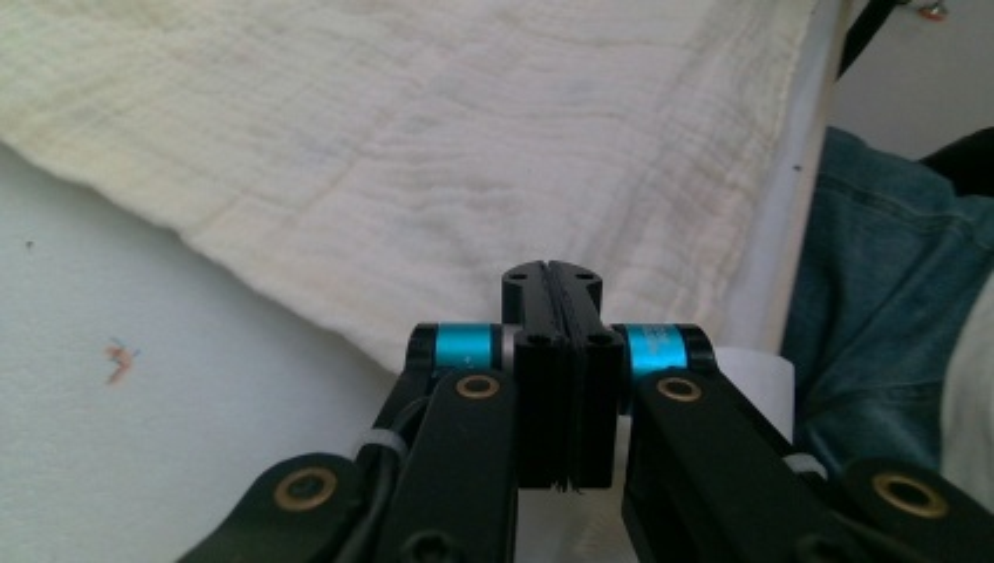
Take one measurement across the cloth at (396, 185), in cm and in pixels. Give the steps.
Physical size: about 22.8 cm
Opposite edges: (85, 185), (760, 185)
Size in pixels = 760 - 85 = 675 px
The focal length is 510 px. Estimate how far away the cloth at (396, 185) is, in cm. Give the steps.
Distance = focal length * physical size / size in pixels = 510 * 22.8 / 675 = 17.2 cm
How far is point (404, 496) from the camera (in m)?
0.05
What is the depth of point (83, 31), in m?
0.21
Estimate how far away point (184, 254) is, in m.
0.15
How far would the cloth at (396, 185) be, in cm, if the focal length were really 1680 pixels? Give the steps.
Distance = focal length * physical size / size in pixels = 1680 * 22.8 / 675 = 56.7 cm
